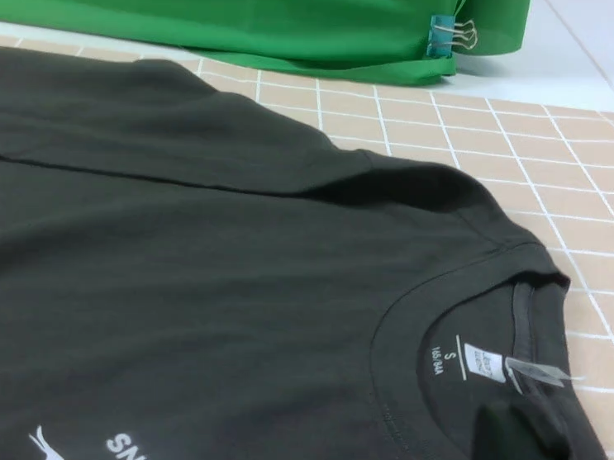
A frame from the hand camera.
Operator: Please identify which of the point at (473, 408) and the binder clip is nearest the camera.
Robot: point at (473, 408)
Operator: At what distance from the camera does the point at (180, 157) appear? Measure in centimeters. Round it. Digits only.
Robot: 48
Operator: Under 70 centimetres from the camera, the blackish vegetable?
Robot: not in the image
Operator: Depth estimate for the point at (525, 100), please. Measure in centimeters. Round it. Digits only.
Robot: 64
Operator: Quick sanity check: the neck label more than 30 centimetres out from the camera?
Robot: yep
